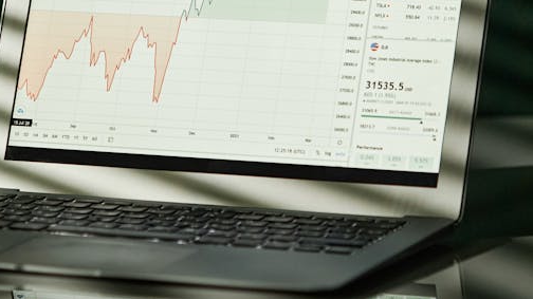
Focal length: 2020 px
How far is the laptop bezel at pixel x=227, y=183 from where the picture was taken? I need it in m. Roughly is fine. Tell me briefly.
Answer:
The laptop bezel at pixel x=227, y=183 has a depth from the camera of 1.2 metres.
